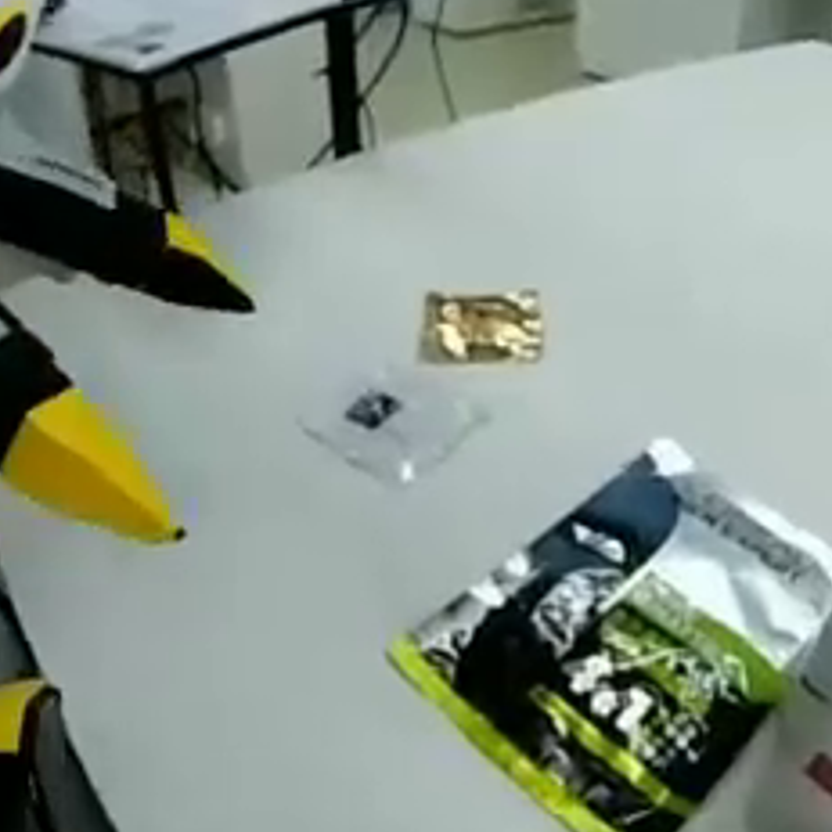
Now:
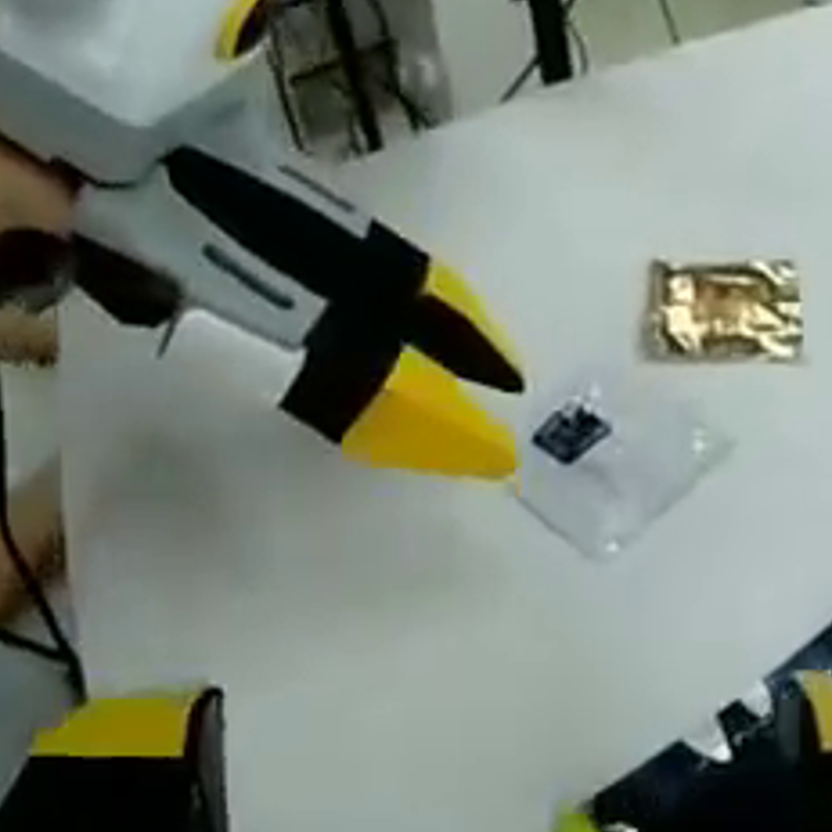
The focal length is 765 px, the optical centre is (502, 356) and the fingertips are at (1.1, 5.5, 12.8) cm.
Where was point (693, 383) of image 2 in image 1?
[459, 376]
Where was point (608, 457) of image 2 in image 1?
[401, 423]
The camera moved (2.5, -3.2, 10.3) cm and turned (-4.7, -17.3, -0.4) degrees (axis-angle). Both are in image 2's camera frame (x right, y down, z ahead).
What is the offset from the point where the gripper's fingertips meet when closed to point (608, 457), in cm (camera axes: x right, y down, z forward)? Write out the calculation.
Match in image 1: (401, 423)
Lens distortion: small
Corrected for the turn = (401, 423) rotated by (4.7, 17.3, 0.4) degrees = (634, 360)
Shift in y = 360 - 457 = -97 px
Pixels from centre = 360 - 356 = 4 px
Depth = (focal length × move down - pixels from centre × move ahead) / shift = (765 × (-3.2) - 4 × 10.3) / (-97) = (-2448 - 41.2) / (-97) = -2489.2 / (-97) = 25.7 cm
Right of the camera = (x - centre x) × depth / focal length = (608 - 502) × 25.7 / 765 = 3.6 cm
Down from the camera = (y - centre y) × depth / focal length = (457 - 356) × 25.7 / 765 = 3.4 cm
Offset = (right, down, depth) - fingertips = (3.6, 3.4, 25.7) - (1.1, 5.5, 12.8) = (2.5, -2.1, 12.9) cm
Would the fingertips close on that exact spot? no
